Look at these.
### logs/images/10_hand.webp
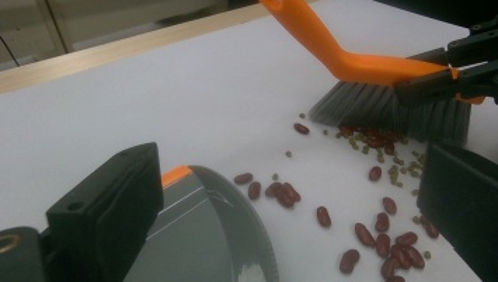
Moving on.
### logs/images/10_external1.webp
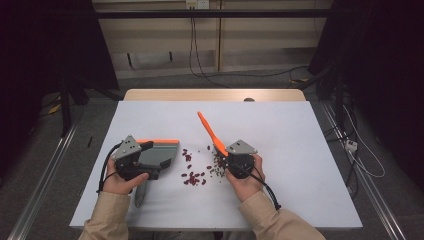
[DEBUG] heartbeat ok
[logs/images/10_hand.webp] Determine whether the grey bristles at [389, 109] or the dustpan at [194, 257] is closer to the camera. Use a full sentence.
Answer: Weighing the grey bristles at [389, 109] against the dustpan at [194, 257] for camera distance, the nearer is the dustpan.
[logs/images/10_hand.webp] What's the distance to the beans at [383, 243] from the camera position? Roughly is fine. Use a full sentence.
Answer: Looking through the camera, the beans at [383, 243] are about 195 millimeters away.
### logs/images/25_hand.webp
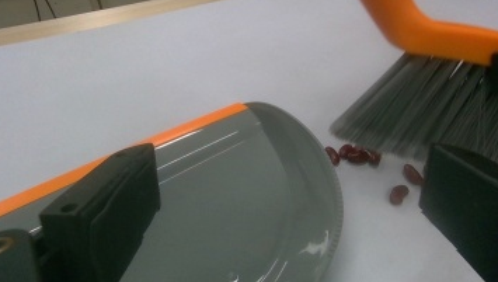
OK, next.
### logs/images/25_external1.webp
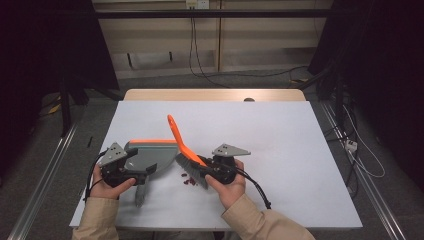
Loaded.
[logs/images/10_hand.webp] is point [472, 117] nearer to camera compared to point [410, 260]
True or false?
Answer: False
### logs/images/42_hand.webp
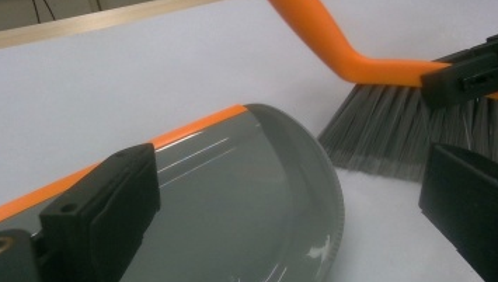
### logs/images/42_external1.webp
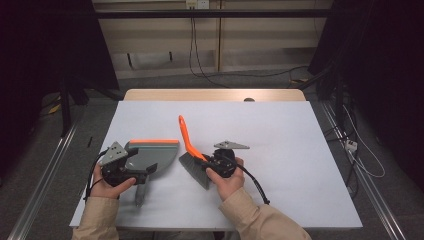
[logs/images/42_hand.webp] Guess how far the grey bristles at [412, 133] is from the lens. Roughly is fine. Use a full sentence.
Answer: The camera is separated from the grey bristles at [412, 133] by 206 millimeters.
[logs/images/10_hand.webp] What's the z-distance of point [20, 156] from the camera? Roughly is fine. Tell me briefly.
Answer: Point [20, 156] lies at roughly 251 millimeters from the camera.
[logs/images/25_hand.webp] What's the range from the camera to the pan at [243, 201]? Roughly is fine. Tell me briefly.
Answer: The pan at [243, 201] is at a depth of 189 millimeters.
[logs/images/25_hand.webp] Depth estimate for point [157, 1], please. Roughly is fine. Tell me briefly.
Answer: The distance between the lens and point [157, 1] is 458 millimeters.
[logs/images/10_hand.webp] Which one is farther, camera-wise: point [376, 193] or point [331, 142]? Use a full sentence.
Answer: Out of point [376, 193] and point [331, 142], the one further from the camera is point [331, 142].
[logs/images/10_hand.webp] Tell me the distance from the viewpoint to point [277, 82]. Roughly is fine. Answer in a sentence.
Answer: The distance between the camera and point [277, 82] comes out to 350 millimeters.
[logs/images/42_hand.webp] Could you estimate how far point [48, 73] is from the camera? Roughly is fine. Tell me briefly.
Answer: In camera coordinates, point [48, 73] has a depth of 282 millimeters.
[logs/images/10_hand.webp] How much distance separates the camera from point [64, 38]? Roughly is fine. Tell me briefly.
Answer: Looking through the camera, point [64, 38] is about 1281 millimeters away.
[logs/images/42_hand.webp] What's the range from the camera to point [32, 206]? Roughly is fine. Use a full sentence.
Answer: As far as I can tell, point [32, 206] is 176 millimeters from the camera.
